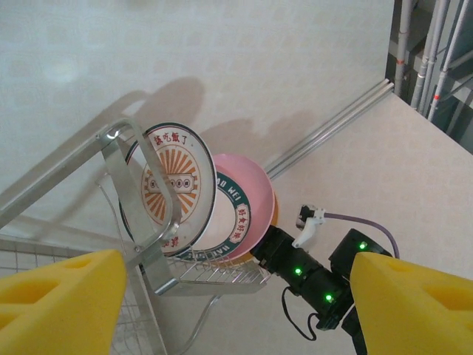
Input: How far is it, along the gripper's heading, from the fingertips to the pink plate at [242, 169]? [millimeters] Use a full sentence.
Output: Ignoring sideways offset, the pink plate at [242, 169] is ahead of the fingertips along the tool axis by 398 mm.
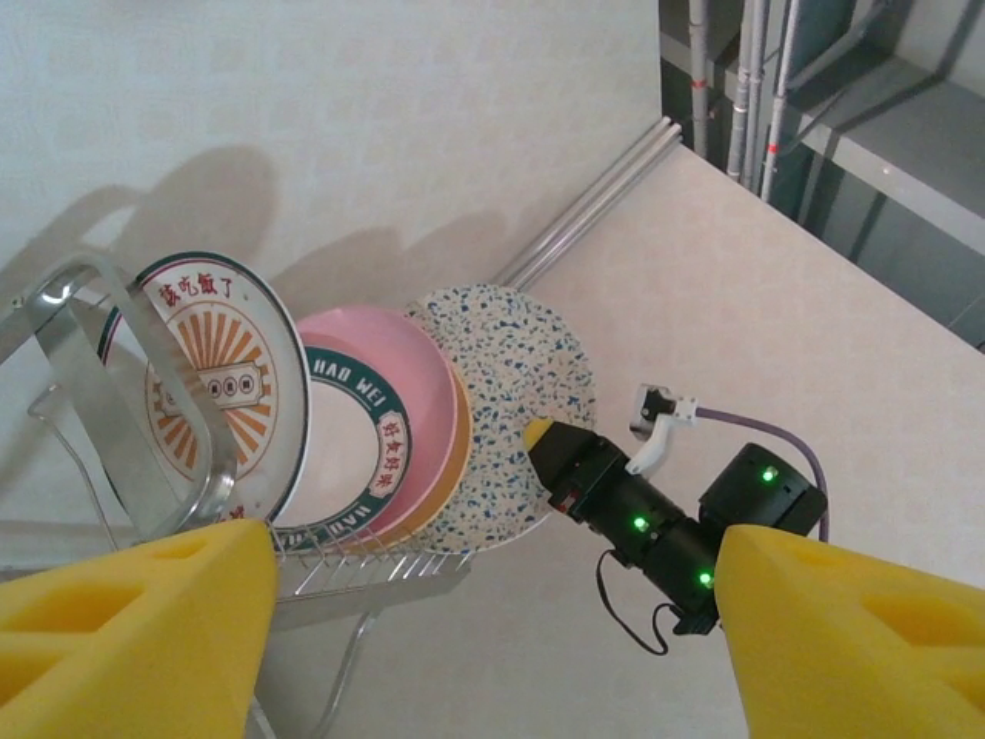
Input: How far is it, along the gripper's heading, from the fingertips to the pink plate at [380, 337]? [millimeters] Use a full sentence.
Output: Ignoring sideways offset, the pink plate at [380, 337] is ahead of the fingertips along the tool axis by 383 mm.
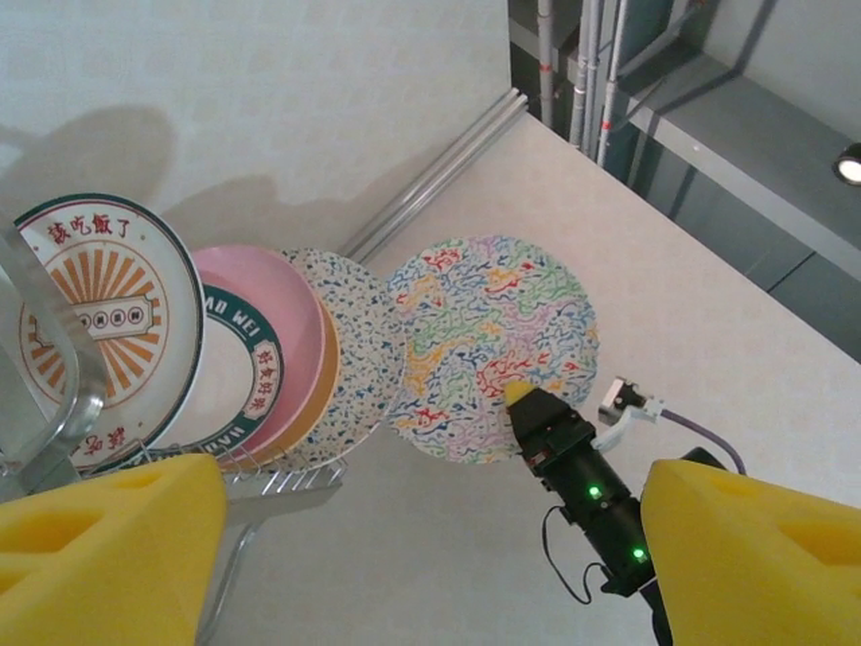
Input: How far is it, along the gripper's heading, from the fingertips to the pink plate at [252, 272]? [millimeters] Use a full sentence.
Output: Ignoring sideways offset, the pink plate at [252, 272] is ahead of the fingertips along the tool axis by 370 mm.
